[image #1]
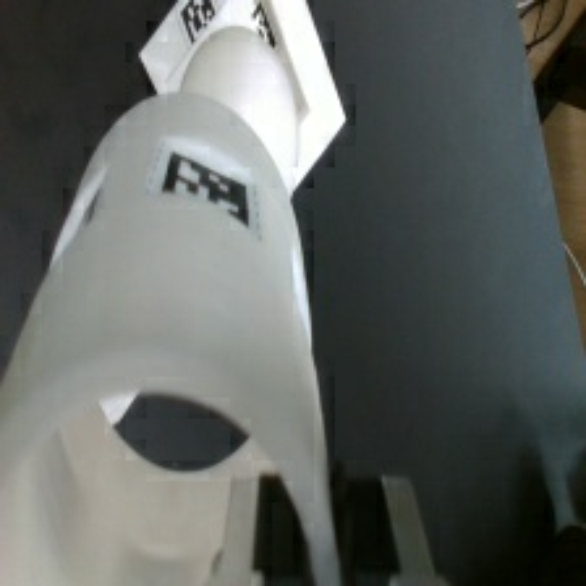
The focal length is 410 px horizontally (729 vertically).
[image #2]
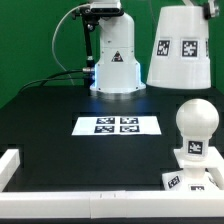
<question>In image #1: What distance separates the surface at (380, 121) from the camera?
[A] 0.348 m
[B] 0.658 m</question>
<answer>A</answer>
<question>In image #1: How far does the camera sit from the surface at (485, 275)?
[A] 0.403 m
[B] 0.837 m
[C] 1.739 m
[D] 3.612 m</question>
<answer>A</answer>
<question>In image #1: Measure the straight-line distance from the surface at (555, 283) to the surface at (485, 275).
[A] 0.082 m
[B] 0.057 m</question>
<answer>A</answer>
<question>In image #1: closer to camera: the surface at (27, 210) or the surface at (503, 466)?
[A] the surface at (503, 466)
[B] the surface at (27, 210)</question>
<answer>B</answer>
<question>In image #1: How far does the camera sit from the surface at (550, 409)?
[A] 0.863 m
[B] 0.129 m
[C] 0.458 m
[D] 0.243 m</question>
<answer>C</answer>
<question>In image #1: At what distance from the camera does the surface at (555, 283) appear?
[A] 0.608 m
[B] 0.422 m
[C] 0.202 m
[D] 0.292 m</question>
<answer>B</answer>
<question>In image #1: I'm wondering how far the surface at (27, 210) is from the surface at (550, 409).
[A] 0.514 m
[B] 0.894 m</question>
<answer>A</answer>
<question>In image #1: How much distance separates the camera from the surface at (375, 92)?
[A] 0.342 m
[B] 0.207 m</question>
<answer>A</answer>
